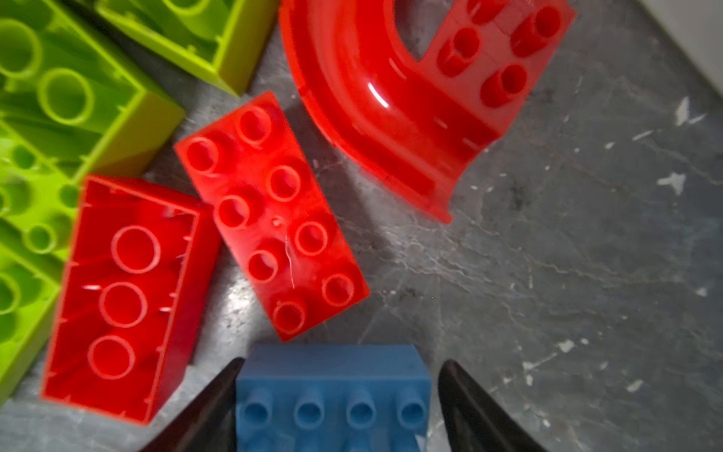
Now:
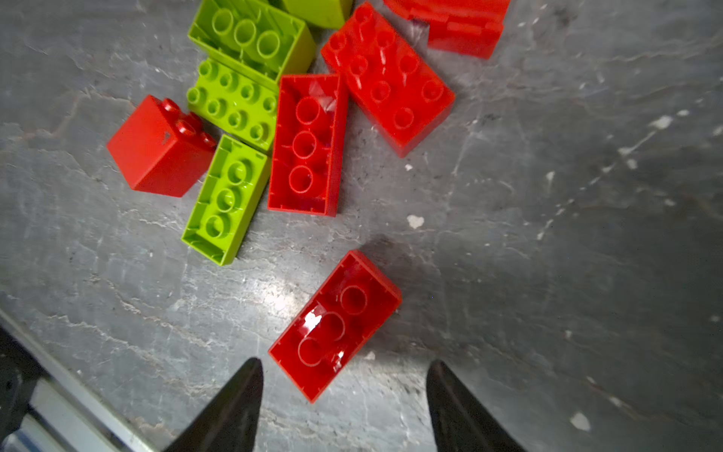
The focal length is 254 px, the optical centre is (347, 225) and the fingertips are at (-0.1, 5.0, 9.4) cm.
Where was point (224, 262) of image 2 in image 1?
out of view
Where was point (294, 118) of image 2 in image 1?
[108, 255]
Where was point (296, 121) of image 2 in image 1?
[112, 261]
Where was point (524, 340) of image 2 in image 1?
out of view
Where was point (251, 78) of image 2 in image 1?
[34, 143]
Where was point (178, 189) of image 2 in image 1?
out of view
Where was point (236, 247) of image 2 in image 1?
out of view
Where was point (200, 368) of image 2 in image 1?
out of view
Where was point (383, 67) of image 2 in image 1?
[274, 222]
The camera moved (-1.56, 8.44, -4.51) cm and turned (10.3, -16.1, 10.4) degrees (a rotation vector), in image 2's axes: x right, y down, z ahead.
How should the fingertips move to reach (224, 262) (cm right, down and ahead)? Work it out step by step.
Match in image 1: out of view, so can't triangulate
Depth ≈ 14.5 cm
Right of the camera = (x - centre x) · depth / focal length = (224 - 347) · 14.5 / 254 = -7.0 cm
Down from the camera = (y - centre y) · depth / focal length = (262 - 225) · 14.5 / 254 = 2.1 cm
From the fingertips = (right, down, depth) - fingertips = (-7.0, 2.1, 14.5) - (-0.1, 5.0, 9.4) = (-6.9, -2.9, 5.1) cm
Is that point where the fingertips would close? no
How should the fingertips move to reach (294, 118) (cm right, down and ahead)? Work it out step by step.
Match in image 1: (108, 255)
Lens distortion: small
Corrected for the turn = (108, 255) rotated by (-10.3, 16.1, -10.4) degrees = (220, 324)
Shift in y = 324 - 118 = 206 px
Pixels from centre = 324 - 225 = 99 px
Depth = (focal length · move down - pixels from centre · move ahead) / shift = (254 · 8.44 - 99 · (-4.51)) / 206 = (2143.76 - (-446.49)) / 206 = 2590.25 / 206 = 12.6 cm
Right of the camera ≈ -2.6 cm
Down from the camera ≈ -5.0 cm
From the fingertips = (right, down, depth) - fingertips = (-2.6, -5.0, 12.6) - (-0.1, 5.0, 9.4) = (-2.5, -10.0, 3.2) cm
Is that point where the fingertips would close? no
